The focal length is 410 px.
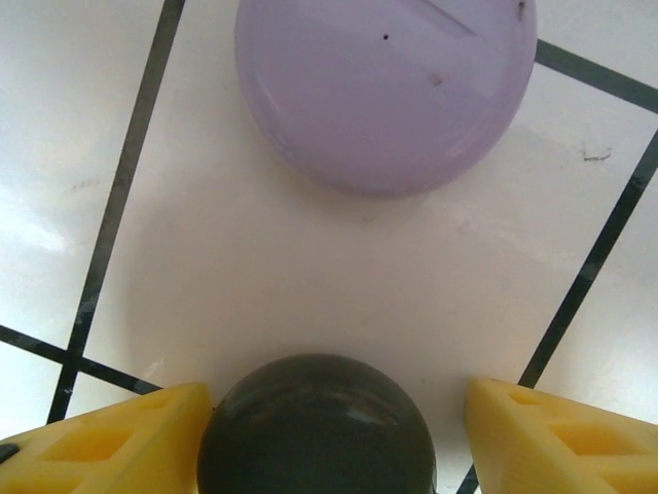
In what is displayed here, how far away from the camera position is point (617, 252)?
8.5 centimetres

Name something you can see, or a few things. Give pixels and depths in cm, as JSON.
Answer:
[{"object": "lilac round case", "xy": [380, 93], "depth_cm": 6.3}, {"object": "glossy black dome", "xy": [314, 412], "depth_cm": 7.5}]

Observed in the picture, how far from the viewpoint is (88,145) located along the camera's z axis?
8.5 cm

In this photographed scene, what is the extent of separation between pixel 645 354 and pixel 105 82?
12.9 centimetres

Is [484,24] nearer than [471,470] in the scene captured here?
Yes

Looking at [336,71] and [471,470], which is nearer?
[336,71]

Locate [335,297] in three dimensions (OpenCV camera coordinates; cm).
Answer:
(0.2, 1.0, 8.9)

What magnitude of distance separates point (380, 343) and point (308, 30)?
0.063 m

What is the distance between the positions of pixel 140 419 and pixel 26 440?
17mm

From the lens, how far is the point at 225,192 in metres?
0.086

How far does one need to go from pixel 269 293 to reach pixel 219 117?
0.126 ft

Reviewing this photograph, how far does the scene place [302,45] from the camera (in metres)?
0.062

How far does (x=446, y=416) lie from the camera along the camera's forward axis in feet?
0.308

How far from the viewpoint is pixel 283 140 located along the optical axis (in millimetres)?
67

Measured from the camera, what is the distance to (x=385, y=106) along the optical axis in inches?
2.52

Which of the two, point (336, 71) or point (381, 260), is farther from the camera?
point (381, 260)

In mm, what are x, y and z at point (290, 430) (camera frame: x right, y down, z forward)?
(-7, 33, 75)

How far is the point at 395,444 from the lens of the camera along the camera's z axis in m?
0.076
